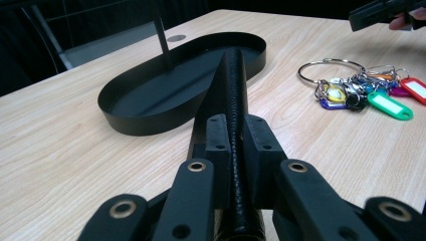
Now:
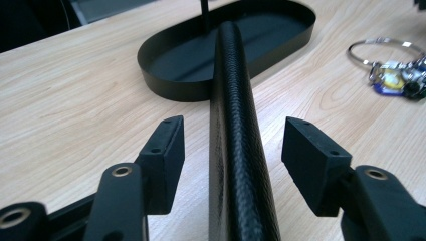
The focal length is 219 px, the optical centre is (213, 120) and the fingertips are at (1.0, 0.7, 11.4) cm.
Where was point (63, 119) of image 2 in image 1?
[23, 165]
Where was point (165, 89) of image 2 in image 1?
[126, 126]
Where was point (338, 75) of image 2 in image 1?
[288, 95]
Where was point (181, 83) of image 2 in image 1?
[143, 117]
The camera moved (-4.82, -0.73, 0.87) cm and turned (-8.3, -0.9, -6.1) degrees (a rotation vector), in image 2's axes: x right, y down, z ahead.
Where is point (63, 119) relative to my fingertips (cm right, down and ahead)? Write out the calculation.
Match in image 1: (23, 165)
Lens distortion: small
Corrected for the turn = (23, 165) rotated by (8.3, 0.9, 6.1) degrees = (29, 113)
Shift in x = 29 − 63 = -34 px
Pixels from centre = 29 − 213 = -184 px
Depth = (focal length × move right − pixels from centre × move ahead) / shift = (219 × (-4.82) − (-184) × 0.87) / (-34) = (-1055.58 − (-160.08)) / (-34) = -895.5 / (-34) = 26.3 cm
Right of the camera = (x − centre x) × depth / focal length = (63 − 213) × 26.3 / 219 = -18.0 cm
Down from the camera = (y − centre y) × depth / focal length = (119 − 120) × 26.3 / 219 = -0.1 cm
Offset = (right, down, depth) − fingertips = (-18.0, -0.1, 26.3) − (1.0, 0.7, 11.4) = (-19.0, -0.8, 14.9) cm
Between the fingers? no
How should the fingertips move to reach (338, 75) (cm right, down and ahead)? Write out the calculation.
Match in image 1: (288, 95)
Lens distortion: small
Corrected for the turn = (288, 95) rotated by (8.3, 0.9, 6.1) degrees = (298, 71)
Shift in x = 298 − 338 = -40 px
Pixels from centre = 298 − 213 = 85 px
Depth = (focal length × move right − pixels from centre × move ahead) / shift = (219 × (-4.82) − 85 × 0.87) / (-40) = (-1055.58 − 73.95) / (-40) = -1129.53 / (-40) = 28.2 cm
Right of the camera = (x − centre x) × depth / focal length = (338 − 213) × 28.2 / 219 = 16.1 cm
Down from the camera = (y − centre y) × depth / focal length = (75 − 120) × 28.2 / 219 = -5.8 cm
Offset = (right, down, depth) − fingertips = (16.1, -5.8, 28.2) − (1.0, 0.7, 11.4) = (15.1, -6.5, 16.8) cm
Between the fingers? no
